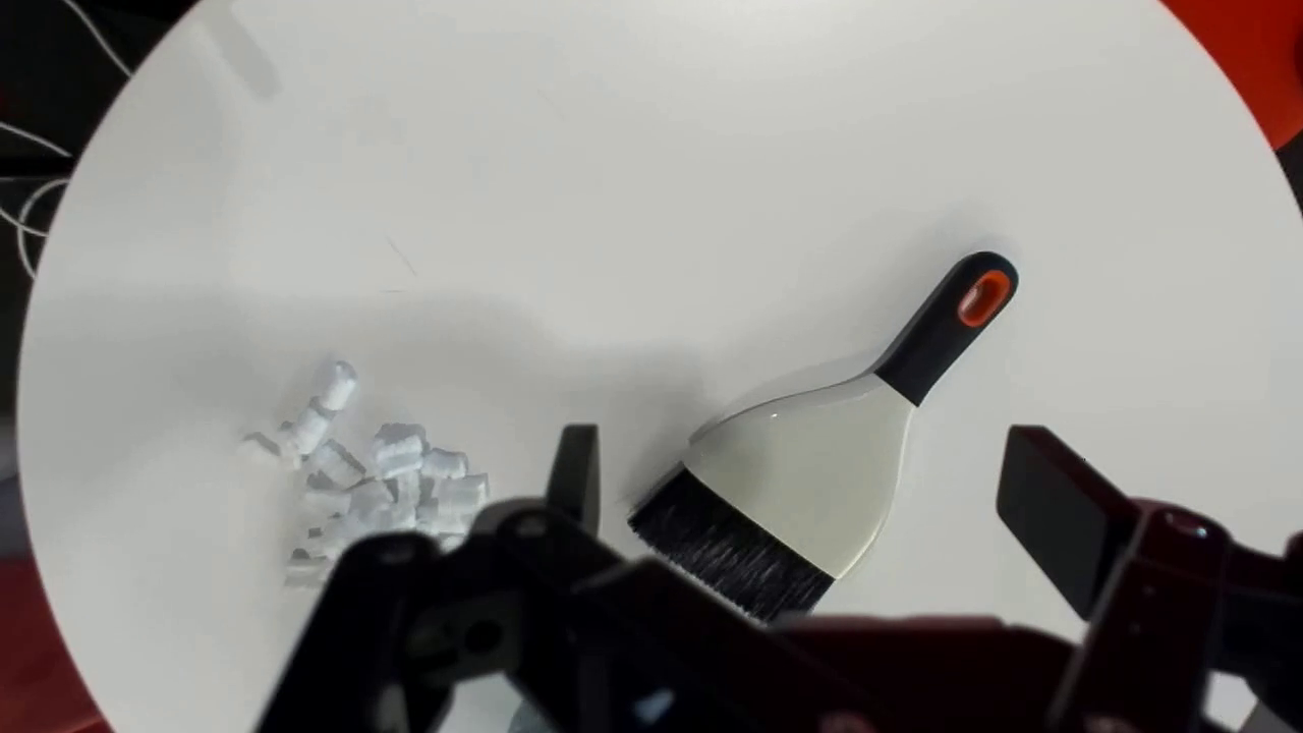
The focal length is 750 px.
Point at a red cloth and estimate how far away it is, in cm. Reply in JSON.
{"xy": [38, 658], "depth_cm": 69.2}
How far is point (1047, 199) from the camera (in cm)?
45.3
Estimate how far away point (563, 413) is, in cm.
50.1
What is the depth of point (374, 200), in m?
0.459
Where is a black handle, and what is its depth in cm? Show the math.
Position in the image: (970, 296)
Edge pixels: (892, 386), (1003, 258)
Apparent size = √((1003 − 892)² + (386 − 258)²) = 169 px
Physical size ≈ 9.9 cm
Distance = focal length × physical size ÷ apparent size = 750 × 9.9 ÷ 169 = 43.9 cm
